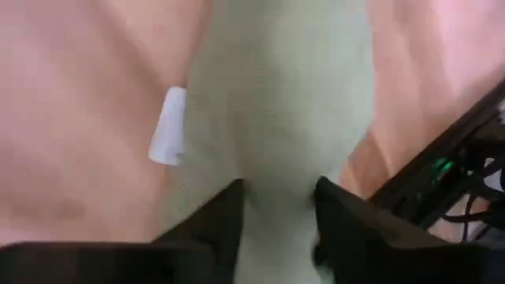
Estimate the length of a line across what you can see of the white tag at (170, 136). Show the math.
Physical span ≈ 4.9 cm
Edge pixels: (163, 163), (183, 88)
Span in the image = sqrt((183 - 163)^2 + (163 - 88)^2) = 78 px
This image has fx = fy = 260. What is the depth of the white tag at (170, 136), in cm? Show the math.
Depth = focal length * physical span / span in the image = 260 * 4.9 / 78 = 16.3 cm
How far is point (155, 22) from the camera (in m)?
0.140
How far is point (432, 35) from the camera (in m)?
0.222
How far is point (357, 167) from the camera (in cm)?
23.8
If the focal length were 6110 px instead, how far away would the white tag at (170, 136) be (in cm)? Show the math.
Depth = focal length * physical span / span in the image = 6110 * 4.9 / 78 = 383.8 cm
